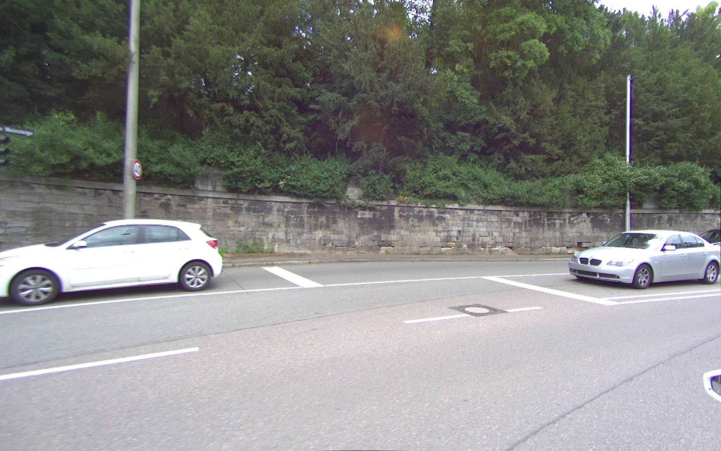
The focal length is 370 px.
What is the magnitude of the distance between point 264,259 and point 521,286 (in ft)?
25.2

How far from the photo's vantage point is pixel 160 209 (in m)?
12.9

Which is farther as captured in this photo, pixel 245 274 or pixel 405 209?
pixel 405 209

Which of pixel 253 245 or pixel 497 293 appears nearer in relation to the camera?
pixel 497 293

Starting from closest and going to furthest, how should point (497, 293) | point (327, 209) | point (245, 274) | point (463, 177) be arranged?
point (497, 293) < point (245, 274) < point (327, 209) < point (463, 177)

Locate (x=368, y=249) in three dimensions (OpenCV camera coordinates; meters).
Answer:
(0.23, 0.87, 15.61)

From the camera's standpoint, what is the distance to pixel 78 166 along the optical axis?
444 inches

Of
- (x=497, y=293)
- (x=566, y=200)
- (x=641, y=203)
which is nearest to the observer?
(x=497, y=293)

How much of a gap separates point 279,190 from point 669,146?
20.3m

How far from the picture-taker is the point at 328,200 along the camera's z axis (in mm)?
15247

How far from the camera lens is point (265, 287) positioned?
8296mm

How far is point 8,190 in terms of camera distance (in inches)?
408

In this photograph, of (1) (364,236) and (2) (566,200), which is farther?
(2) (566,200)

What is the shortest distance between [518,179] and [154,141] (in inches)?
635

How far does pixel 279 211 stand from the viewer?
1480cm

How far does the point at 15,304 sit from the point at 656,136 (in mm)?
28767

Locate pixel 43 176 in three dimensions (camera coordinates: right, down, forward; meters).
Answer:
(-9.41, -1.48, 10.89)

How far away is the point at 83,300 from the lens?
6.79 m

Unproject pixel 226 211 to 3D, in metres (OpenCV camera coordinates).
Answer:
(-5.16, -0.60, 13.94)

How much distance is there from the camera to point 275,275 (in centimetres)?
987

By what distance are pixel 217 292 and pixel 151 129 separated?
9163 millimetres

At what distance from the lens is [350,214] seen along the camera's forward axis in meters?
15.6

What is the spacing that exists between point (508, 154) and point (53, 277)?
18.9 meters
